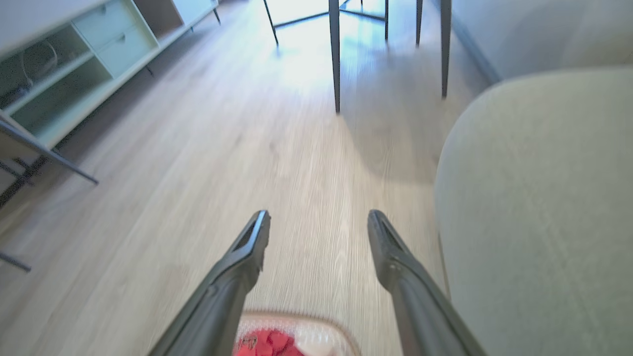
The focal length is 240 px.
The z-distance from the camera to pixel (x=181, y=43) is 2.2 metres.
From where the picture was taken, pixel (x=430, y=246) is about 0.6 metres away.
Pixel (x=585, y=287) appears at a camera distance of 0.2 metres.
